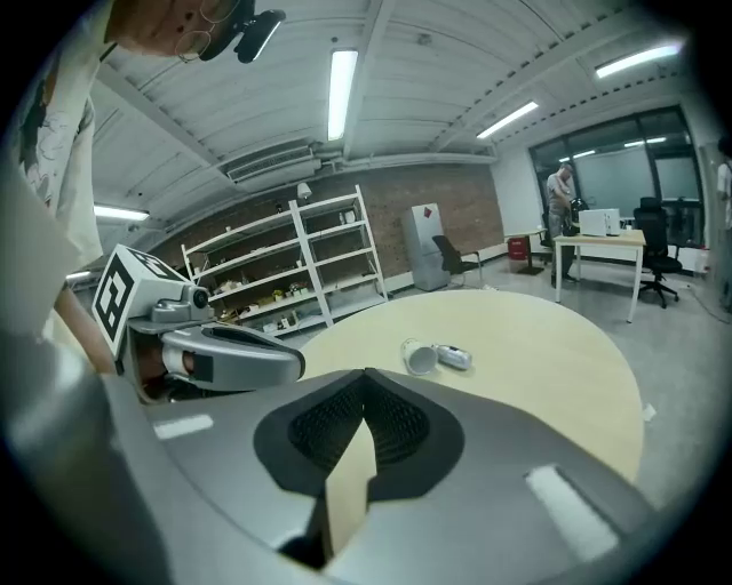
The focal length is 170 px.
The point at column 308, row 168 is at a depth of 230 centimetres.
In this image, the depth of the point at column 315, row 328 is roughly 275 centimetres.
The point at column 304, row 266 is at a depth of 238 centimetres.
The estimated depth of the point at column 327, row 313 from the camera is 256 centimetres.
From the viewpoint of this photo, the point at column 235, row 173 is 180 centimetres away.
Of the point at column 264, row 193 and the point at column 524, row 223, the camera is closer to the point at column 264, row 193.
